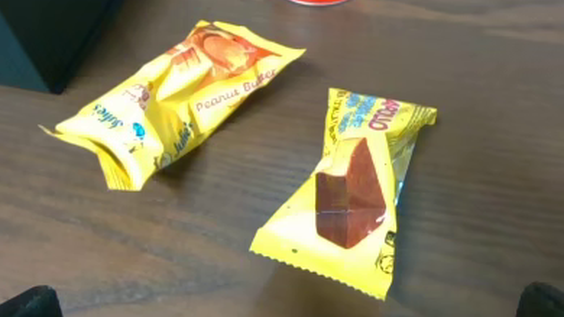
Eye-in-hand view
pixel column 418, row 256 z-depth: 20.9 cm
pixel column 483, row 35 depth from viewpoint: 28.4 cm
closest between pixel column 522, row 19 and pixel column 19, row 223: pixel column 19, row 223
deeper of pixel column 198, row 133 and pixel column 415, row 296: pixel column 198, row 133
pixel column 373, row 151 distance from lens: 19.6 cm
